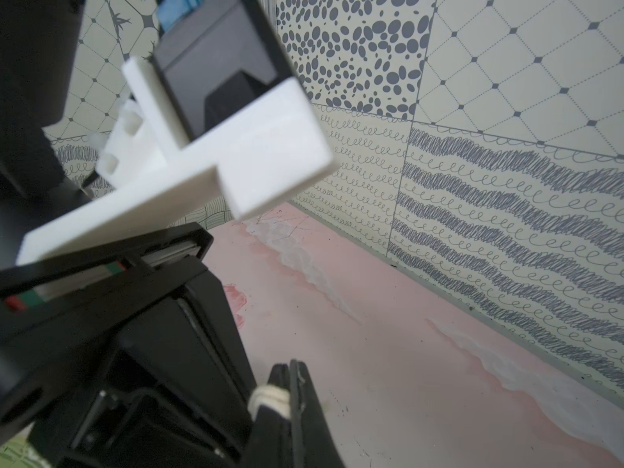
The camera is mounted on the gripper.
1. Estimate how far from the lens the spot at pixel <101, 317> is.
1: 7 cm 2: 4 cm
1
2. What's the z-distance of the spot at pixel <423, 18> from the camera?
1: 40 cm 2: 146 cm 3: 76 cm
1
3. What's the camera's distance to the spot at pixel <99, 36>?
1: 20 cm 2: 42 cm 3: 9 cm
2
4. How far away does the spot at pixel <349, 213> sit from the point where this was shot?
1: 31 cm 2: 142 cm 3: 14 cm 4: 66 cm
4
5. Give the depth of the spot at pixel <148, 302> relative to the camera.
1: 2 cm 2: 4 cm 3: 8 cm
3
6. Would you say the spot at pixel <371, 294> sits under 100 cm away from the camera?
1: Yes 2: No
1
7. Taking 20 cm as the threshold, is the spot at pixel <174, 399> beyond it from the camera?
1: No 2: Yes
1
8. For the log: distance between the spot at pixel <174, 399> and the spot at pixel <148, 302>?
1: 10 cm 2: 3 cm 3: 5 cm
2
